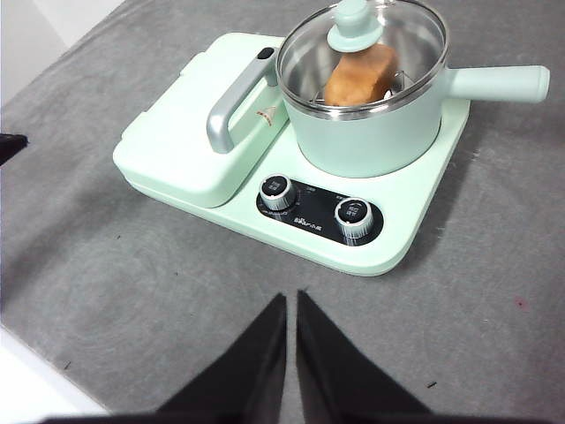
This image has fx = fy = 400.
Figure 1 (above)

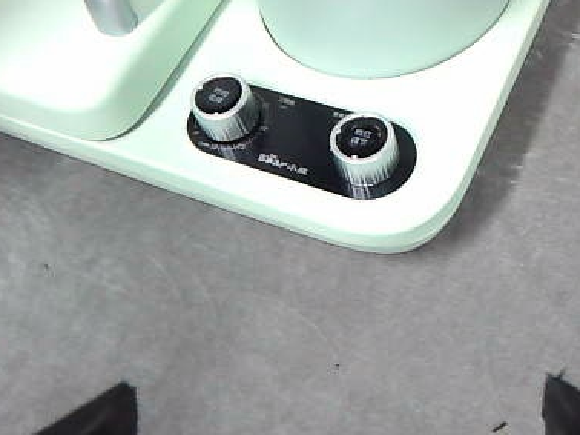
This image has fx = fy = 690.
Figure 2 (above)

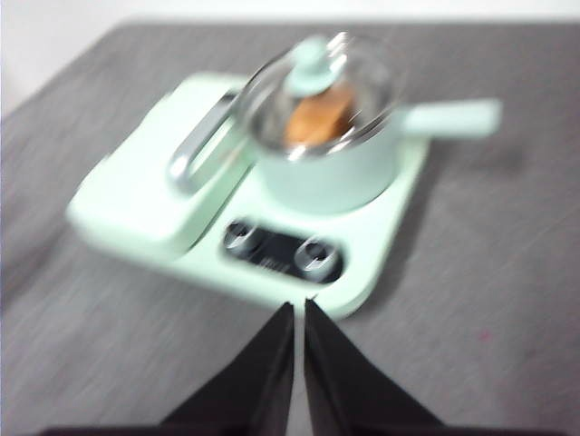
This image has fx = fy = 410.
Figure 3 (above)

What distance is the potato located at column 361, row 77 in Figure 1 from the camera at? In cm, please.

36.5

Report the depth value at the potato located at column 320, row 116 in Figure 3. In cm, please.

38.8

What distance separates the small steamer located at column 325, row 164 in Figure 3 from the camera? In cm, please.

35.7

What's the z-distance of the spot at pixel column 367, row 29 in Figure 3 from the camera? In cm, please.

72.8

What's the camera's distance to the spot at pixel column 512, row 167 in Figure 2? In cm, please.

39.7

